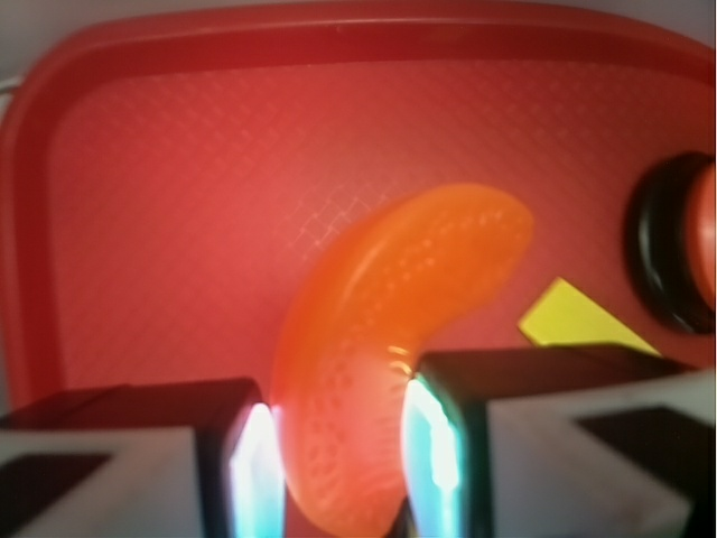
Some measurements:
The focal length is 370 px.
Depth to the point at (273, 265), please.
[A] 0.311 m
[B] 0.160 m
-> [B]
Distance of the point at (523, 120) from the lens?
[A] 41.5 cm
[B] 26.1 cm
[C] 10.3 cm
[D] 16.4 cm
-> [D]
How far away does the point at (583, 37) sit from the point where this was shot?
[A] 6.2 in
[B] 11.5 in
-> [A]
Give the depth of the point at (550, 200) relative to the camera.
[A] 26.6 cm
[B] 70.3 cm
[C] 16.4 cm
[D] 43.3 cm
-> [C]
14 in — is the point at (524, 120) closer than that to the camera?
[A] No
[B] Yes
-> [B]
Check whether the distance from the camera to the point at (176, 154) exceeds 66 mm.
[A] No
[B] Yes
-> [B]
